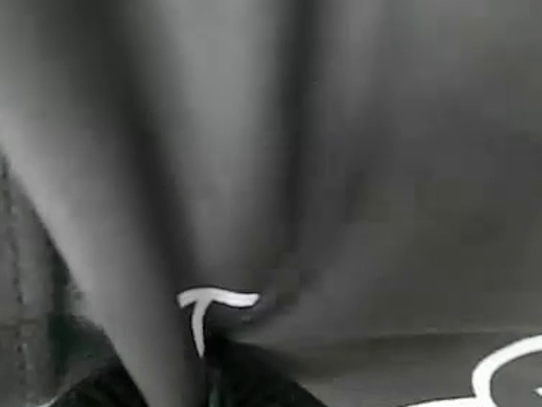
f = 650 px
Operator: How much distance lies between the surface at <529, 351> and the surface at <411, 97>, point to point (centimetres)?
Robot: 5.3cm
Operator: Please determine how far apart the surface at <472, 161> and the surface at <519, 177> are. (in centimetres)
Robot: 0.8cm
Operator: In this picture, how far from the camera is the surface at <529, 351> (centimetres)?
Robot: 11.7cm
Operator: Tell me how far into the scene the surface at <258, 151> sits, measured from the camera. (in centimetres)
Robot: 9.5cm
